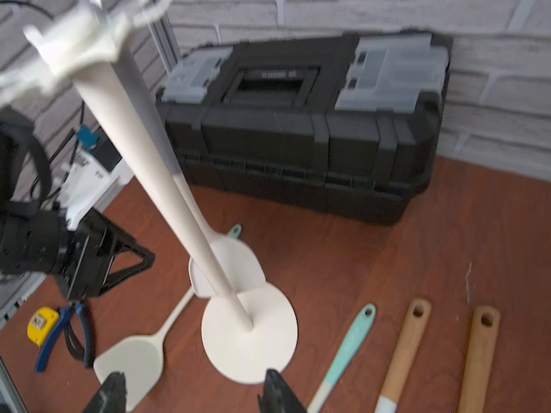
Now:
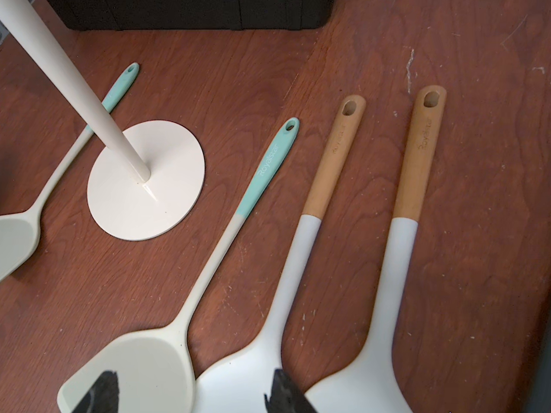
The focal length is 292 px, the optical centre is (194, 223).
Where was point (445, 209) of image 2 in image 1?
out of view
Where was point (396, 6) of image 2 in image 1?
[455, 220]
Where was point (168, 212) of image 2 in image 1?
[268, 364]
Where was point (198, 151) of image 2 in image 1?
[291, 313]
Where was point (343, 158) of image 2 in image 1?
[413, 353]
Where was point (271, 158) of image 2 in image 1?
[353, 338]
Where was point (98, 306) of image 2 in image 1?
out of view
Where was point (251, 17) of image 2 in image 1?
[335, 210]
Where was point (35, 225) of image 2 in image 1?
[160, 349]
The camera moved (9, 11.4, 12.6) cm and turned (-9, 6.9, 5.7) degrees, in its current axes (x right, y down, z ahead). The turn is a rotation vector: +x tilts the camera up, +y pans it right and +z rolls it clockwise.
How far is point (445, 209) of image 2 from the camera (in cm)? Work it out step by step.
Match in image 1: out of view, so can't triangulate
Depth by eye ~ 23.6 cm
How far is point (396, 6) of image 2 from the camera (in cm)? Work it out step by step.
Match in image 1: (455, 220)
Lens distortion: small, but non-square pixels can throw off triangulation
Depth by eye ~ 31.3 cm
